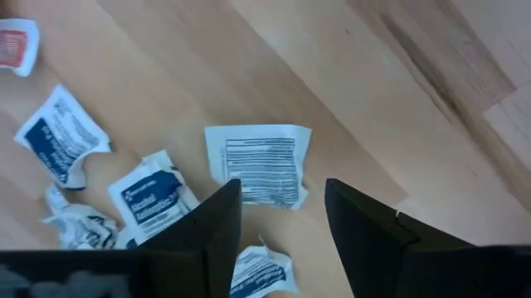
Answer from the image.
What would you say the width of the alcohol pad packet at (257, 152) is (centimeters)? Around 4.6 cm across.
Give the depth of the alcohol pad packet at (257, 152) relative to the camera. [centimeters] Depth: 13.2 cm.
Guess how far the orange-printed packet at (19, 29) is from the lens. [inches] Approximately 5.2 in.
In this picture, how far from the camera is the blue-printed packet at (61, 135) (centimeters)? The blue-printed packet at (61, 135) sits about 14.8 cm away.
